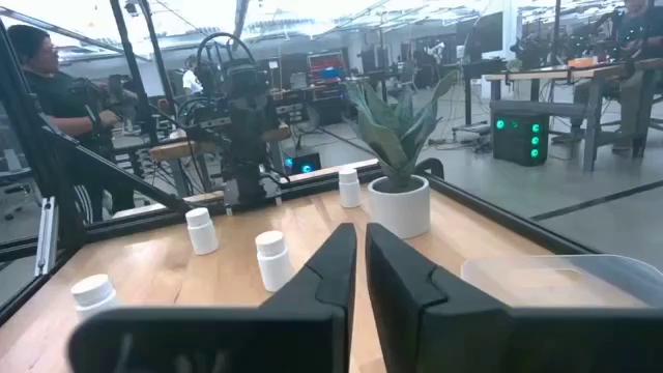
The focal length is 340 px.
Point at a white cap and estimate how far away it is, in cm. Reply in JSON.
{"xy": [270, 244], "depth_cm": 41.1}
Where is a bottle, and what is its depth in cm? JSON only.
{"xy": [199, 221], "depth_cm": 53.8}
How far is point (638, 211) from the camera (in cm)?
221.9
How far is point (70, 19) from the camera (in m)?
3.229
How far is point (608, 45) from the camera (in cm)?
307.0
